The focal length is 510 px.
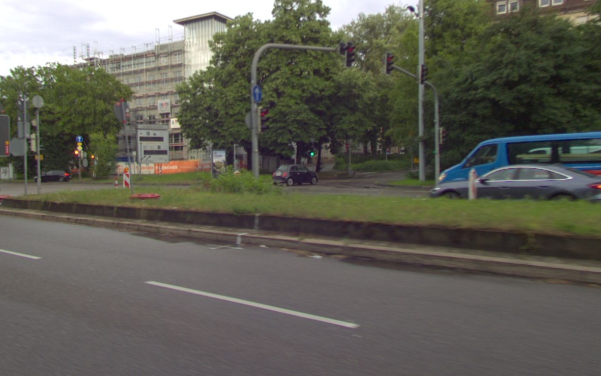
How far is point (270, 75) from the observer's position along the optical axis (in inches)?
2218

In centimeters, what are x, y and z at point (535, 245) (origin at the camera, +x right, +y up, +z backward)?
(334, -79, -799)

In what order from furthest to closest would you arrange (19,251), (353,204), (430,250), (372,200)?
(372,200), (353,204), (19,251), (430,250)

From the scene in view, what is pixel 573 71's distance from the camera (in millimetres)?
28073

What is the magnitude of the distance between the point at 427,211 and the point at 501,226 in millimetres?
2284

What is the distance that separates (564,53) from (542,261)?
2338cm

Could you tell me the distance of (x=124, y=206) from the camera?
46.0 ft

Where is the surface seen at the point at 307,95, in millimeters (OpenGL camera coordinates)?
(523, 8250, -46478)

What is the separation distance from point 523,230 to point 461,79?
23668 mm

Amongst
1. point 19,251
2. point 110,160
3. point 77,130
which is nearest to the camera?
point 19,251

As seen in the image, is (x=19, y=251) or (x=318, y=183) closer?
(x=19, y=251)

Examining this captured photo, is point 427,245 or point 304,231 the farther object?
point 304,231

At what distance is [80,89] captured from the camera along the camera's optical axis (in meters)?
57.8

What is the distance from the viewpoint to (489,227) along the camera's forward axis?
8.58m

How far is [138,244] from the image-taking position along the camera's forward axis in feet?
36.9

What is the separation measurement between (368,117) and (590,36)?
22525 mm

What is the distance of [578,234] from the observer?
7.89 m

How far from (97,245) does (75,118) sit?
177 ft

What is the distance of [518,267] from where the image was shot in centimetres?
762

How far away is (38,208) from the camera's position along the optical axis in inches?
625

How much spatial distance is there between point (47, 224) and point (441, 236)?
37.4 feet

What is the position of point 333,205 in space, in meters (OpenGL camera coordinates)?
(0.81, -0.44, -13.55)

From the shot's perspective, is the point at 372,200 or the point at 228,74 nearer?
the point at 372,200
